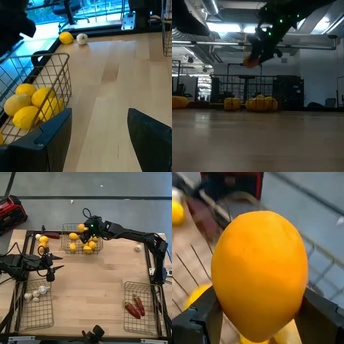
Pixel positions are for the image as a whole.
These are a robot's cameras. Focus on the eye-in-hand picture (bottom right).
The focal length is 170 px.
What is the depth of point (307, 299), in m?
0.08
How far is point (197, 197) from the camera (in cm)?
41.4
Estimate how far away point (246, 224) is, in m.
0.09
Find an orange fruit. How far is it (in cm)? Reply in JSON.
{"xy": [259, 273], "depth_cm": 7.7}
